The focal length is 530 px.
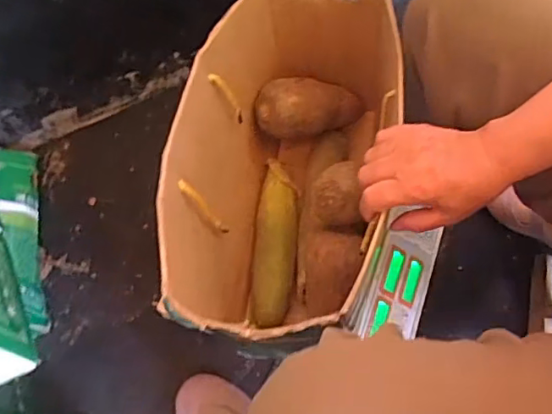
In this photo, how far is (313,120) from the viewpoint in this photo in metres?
0.662

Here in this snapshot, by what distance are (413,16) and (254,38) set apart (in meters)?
0.197

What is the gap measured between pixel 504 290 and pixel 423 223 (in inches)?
13.96

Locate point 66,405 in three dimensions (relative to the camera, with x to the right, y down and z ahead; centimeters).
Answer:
(-26.0, 25.0, 79.4)

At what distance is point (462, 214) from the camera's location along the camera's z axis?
1.406 feet

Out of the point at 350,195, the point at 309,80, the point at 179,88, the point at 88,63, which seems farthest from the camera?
the point at 179,88

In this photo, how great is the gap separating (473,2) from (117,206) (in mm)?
613

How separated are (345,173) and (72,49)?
44.9cm

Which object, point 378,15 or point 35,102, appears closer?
point 378,15

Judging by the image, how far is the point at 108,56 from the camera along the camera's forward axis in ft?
2.682

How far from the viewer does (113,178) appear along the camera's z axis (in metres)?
0.876

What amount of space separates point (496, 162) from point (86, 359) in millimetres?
625

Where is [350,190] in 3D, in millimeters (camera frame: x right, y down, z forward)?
(81, -19, 562)

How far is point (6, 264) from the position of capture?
0.557 m

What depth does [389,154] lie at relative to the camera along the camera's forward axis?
43.7 cm

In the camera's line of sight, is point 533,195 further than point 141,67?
No

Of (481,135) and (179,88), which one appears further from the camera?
(179,88)

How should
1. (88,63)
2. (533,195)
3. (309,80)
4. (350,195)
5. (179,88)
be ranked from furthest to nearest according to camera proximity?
(179,88) > (88,63) > (309,80) > (350,195) > (533,195)

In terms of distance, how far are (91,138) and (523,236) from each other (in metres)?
0.686

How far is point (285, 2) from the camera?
58.0 centimetres

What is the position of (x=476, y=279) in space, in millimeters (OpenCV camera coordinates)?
(288, 104, 742)

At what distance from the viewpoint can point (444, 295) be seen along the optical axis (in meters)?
0.736

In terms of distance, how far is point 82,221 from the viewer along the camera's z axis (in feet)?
2.846
